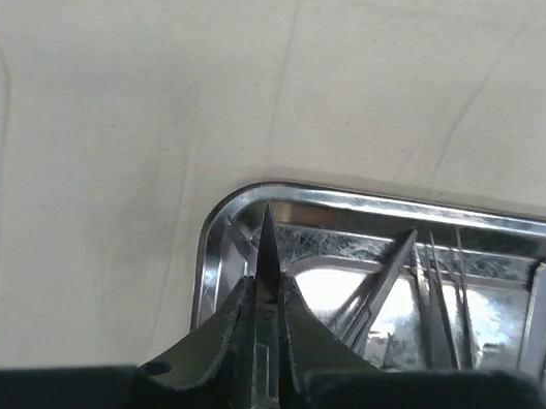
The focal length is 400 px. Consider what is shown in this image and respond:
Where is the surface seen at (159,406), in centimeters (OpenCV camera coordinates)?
(-1.2, 2.2, 4.3)

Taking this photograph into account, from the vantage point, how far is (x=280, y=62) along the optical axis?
0.583 feet

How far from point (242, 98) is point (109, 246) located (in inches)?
3.72

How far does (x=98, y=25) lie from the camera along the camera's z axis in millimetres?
178

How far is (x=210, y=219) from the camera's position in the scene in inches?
7.36

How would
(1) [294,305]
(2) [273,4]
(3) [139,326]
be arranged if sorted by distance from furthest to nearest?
(3) [139,326], (2) [273,4], (1) [294,305]

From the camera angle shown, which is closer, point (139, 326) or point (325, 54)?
point (325, 54)

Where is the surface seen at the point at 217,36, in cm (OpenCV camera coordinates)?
(-2.4, -7.3, 17.7)

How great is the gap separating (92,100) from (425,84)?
148 mm

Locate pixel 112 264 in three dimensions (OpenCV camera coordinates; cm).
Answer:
(-7.8, 2.9, 19.8)

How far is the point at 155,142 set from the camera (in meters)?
0.186

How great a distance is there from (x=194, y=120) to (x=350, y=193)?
0.254ft

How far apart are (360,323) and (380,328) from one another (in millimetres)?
10

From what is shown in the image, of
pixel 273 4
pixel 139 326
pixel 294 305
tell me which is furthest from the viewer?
pixel 139 326

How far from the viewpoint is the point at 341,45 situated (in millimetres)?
175

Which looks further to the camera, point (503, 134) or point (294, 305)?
point (503, 134)

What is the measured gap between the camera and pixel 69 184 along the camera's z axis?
0.191 meters

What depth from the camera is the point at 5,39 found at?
0.181 m

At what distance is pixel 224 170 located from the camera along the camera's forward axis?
0.187 metres

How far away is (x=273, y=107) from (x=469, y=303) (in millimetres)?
134

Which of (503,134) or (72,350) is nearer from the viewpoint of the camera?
(503,134)

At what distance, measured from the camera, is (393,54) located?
17.5 centimetres

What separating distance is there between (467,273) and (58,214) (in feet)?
0.650
